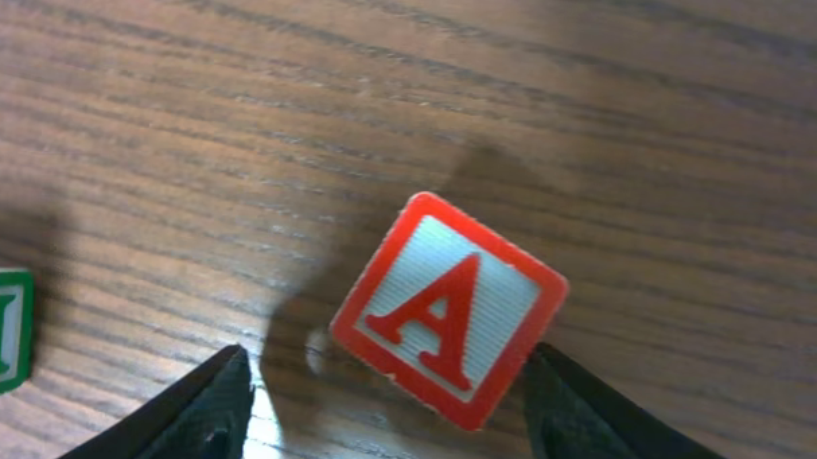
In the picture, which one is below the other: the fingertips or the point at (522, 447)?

The point at (522, 447)

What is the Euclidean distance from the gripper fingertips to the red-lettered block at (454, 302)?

Roughly 1.3in

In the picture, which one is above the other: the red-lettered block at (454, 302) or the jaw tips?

The red-lettered block at (454, 302)

